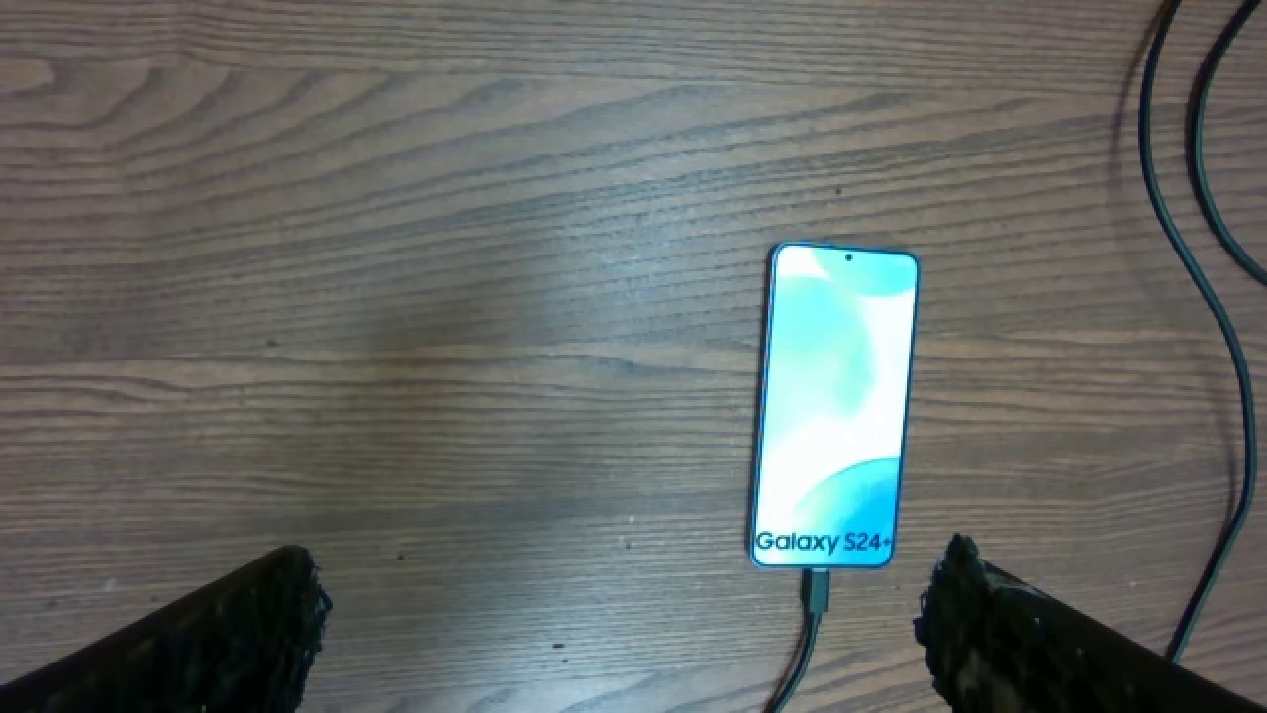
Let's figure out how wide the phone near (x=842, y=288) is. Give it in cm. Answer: 7.4 cm.
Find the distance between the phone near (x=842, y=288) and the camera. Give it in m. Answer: 0.307 m.
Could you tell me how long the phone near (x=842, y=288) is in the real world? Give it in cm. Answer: 15.6 cm.
